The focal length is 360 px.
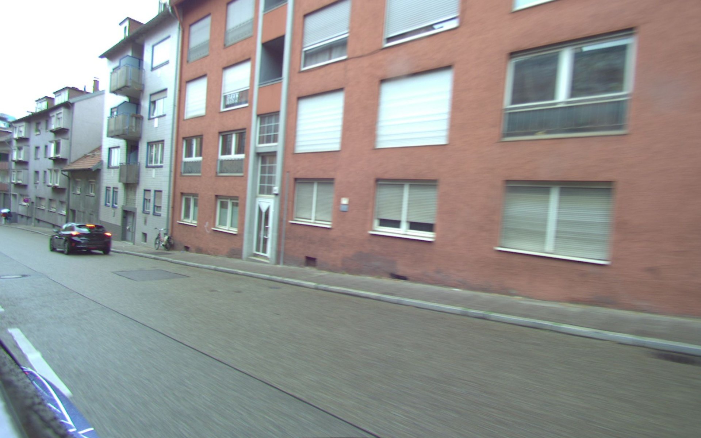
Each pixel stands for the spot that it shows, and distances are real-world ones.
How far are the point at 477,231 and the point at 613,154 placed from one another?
288 cm

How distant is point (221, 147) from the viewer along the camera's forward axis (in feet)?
53.3

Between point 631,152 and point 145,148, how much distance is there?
23.0 m

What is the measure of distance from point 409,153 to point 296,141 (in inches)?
186

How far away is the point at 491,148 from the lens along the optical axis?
8104 millimetres

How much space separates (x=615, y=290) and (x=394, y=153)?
222 inches

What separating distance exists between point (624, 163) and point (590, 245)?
1572mm

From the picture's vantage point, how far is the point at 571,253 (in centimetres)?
721

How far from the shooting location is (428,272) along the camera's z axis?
9.06 m

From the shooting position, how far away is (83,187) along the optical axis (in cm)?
3012

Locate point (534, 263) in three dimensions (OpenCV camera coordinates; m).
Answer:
(3.90, 0.92, 7.50)

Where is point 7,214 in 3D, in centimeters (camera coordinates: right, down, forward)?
(-4211, -42, 4540)

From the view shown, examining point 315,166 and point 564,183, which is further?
point 315,166

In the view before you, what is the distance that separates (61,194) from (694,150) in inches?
1735

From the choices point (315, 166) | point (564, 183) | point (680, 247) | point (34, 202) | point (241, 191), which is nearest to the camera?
point (680, 247)

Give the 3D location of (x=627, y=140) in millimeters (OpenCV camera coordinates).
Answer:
(5034, -1332, 6485)

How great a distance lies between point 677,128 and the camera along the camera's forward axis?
6087mm

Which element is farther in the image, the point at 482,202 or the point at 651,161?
the point at 482,202

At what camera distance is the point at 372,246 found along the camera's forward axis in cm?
1024

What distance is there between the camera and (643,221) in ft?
20.9

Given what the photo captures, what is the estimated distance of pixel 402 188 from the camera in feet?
32.3

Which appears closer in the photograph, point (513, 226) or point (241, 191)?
point (513, 226)

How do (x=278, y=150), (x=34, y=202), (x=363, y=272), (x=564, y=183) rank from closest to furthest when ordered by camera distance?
(x=564, y=183) → (x=363, y=272) → (x=278, y=150) → (x=34, y=202)
